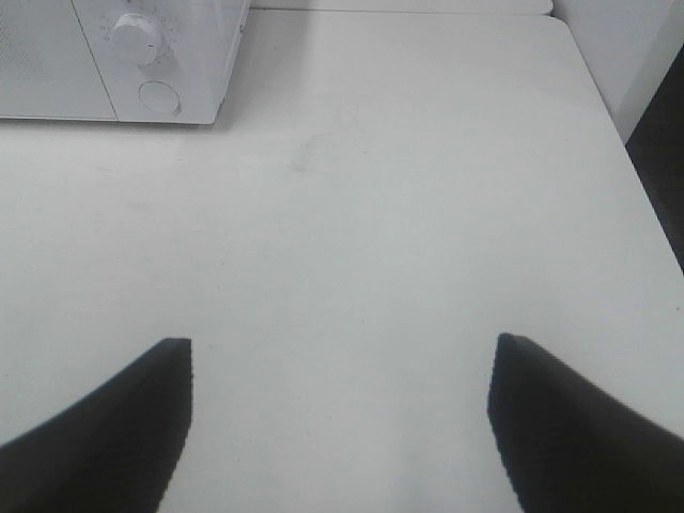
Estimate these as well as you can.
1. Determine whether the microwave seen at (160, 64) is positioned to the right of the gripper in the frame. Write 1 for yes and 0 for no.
0
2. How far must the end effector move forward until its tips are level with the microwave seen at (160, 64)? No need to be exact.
approx. 0.38 m
